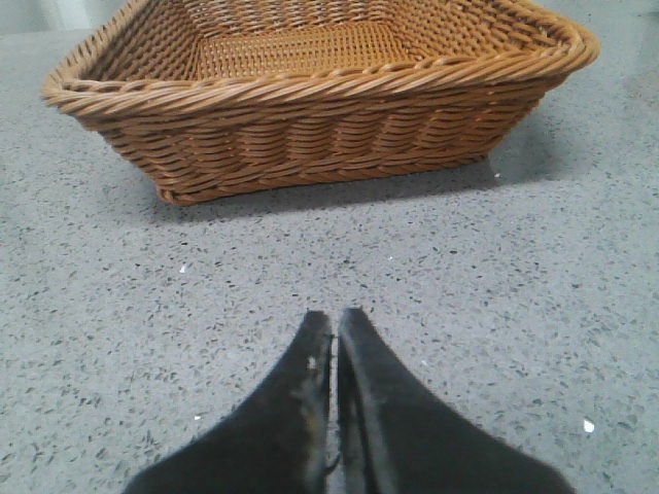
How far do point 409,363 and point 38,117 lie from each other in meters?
0.322

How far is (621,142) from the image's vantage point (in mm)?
288

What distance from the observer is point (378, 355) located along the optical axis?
0.089 metres

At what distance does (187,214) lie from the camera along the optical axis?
25.0 cm

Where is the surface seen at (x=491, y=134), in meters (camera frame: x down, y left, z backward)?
(-0.046, -0.080, -0.252)

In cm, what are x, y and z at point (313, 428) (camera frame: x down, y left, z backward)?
(2.6, 0.2, -6.6)

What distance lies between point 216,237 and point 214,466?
0.183 m

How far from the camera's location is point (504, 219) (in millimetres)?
233

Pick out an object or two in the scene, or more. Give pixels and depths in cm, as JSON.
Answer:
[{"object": "brown wicker basket", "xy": [308, 124], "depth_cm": 21.7}]

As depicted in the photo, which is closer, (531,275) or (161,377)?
(161,377)

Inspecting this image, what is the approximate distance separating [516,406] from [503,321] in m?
0.035

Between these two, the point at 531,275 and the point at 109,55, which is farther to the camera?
the point at 109,55

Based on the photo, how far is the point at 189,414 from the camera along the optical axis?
158 mm

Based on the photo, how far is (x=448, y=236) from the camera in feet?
0.739

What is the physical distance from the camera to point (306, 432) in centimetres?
6.4

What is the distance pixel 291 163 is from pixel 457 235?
8.5 centimetres

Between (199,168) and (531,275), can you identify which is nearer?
(531,275)

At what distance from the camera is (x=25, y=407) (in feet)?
0.535
